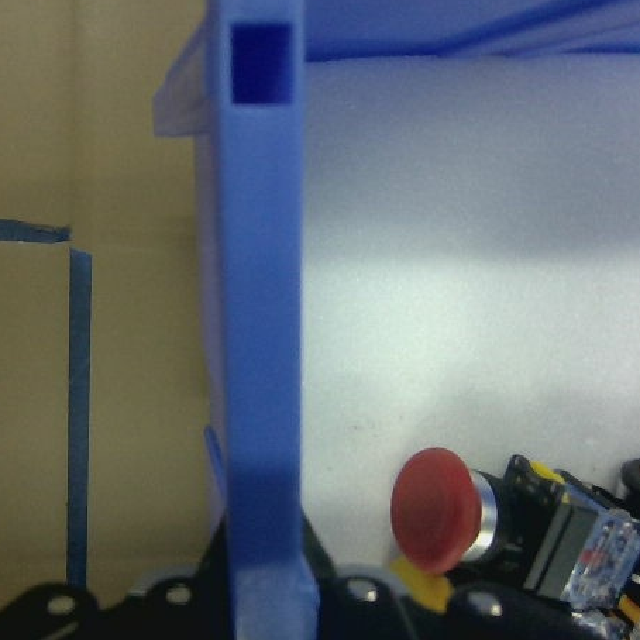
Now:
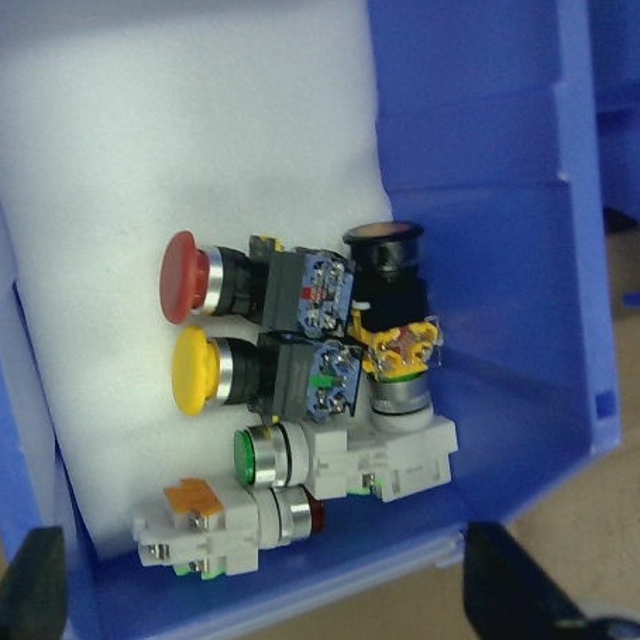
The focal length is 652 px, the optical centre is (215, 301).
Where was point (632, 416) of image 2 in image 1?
out of view
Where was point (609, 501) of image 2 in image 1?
out of view
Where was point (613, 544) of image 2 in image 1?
out of view
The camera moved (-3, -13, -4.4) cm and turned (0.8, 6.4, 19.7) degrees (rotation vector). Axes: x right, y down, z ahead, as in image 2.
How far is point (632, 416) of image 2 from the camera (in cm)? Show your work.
Same point in image 1: out of view, so can't triangulate
Estimated depth ≈ 40.6 cm
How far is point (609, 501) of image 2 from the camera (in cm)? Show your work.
Same point in image 1: out of view, so can't triangulate
Estimated depth ≈ 41.1 cm
